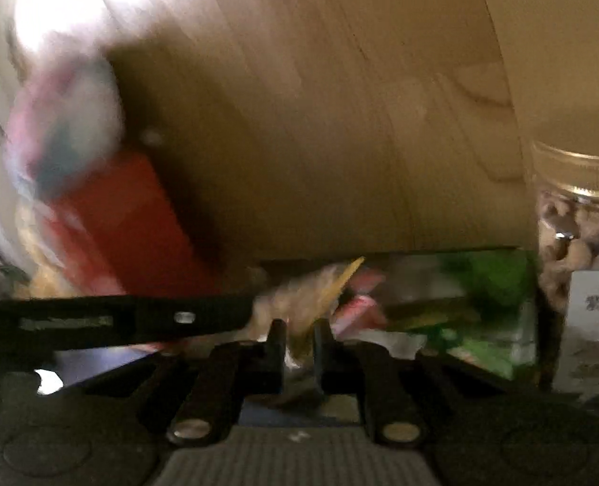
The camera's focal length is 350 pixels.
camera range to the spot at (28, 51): 38 cm
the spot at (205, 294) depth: 38 cm
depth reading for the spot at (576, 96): 14 cm
